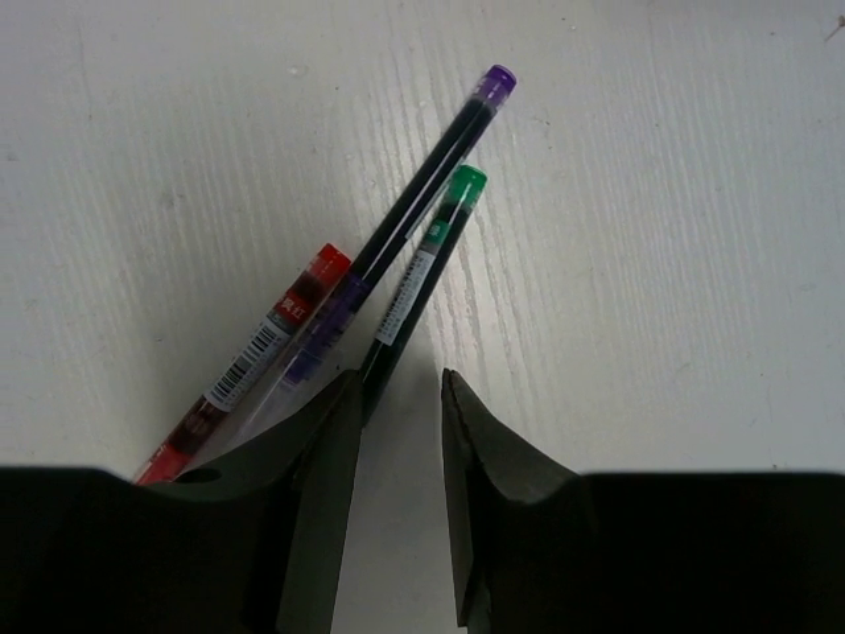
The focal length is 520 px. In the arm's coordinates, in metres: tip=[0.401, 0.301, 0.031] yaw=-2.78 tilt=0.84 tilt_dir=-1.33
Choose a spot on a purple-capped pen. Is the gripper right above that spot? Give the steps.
Purple-capped pen: at (423, 172)
Where the gripper would land: (397, 375)
Error right in the picture ≈ 0.007 m
Error up in the picture ≈ 0.063 m
Picture right, in the arm's axes = (cos(yaw), sin(yaw)) = (cos(-2.78), sin(-2.78)) = (-0.935, -0.354)
Picture up, in the arm's axes = (-sin(yaw), cos(yaw)) = (0.354, -0.935)
Move = error right * picture right + error up * picture up = 0.007 * (-0.935, -0.354) + 0.063 * (0.354, -0.935) = (0.016, -0.061) m
New position = tip + move = (0.401, 0.301) + (0.016, -0.061) = (0.417, 0.240) m
Distance to move = sqrt(0.016^2 + (-0.061)^2) = 0.063 m
Lined up (within 0.02 m)? 0.063 >= 0.02, so no
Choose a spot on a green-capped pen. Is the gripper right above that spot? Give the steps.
Green-capped pen: at (423, 264)
Where the gripper would land: (397, 375)
Error right in the picture ≈ 0.007 m
Error up in the picture ≈ 0.035 m
Picture right, in the arm's axes = (cos(yaw), sin(yaw)) = (cos(-2.78), sin(-2.78)) = (-0.935, -0.354)
Picture up, in the arm's axes = (-sin(yaw), cos(yaw)) = (0.354, -0.935)
Move = error right * picture right + error up * picture up = 0.007 * (-0.935, -0.354) + 0.035 * (0.354, -0.935) = (0.006, -0.035) m
New position = tip + move = (0.401, 0.301) + (0.006, -0.035) = (0.407, 0.266) m
Distance to move = sqrt(0.006^2 + (-0.035)^2) = 0.036 m
Lined up (within 0.02 m)? 0.036 >= 0.02, so no
